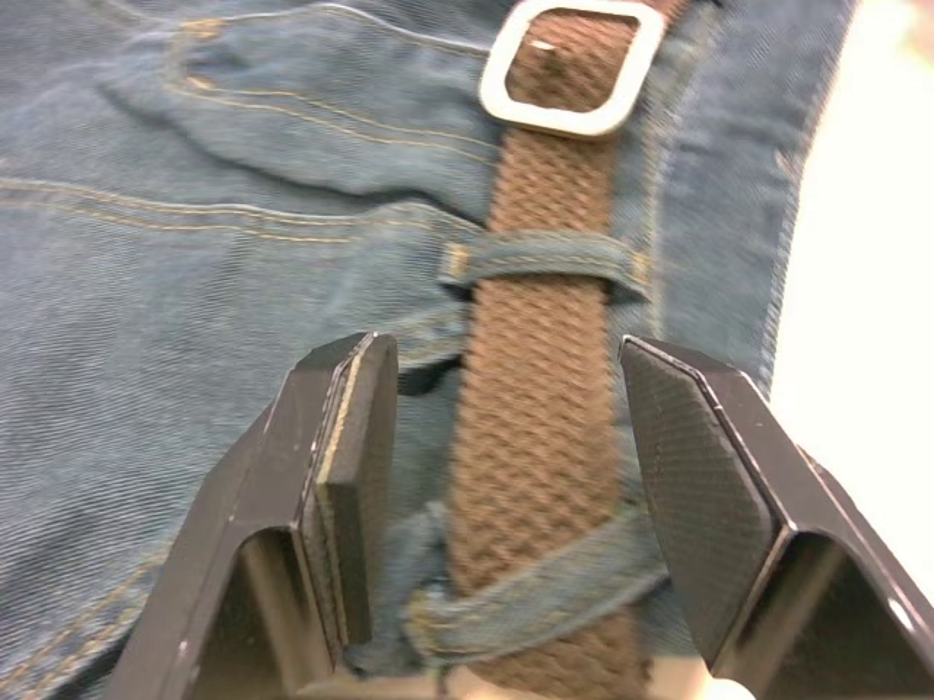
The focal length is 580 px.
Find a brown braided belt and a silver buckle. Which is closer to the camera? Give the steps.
Brown braided belt: at (536, 458), depth ~ 10.0 cm
Silver buckle: at (588, 124), depth ~ 14.4 cm
Depths: 10.0 < 14.4
Answer: brown braided belt
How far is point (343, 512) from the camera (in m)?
0.061
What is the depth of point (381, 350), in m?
0.081
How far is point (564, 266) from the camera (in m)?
0.119
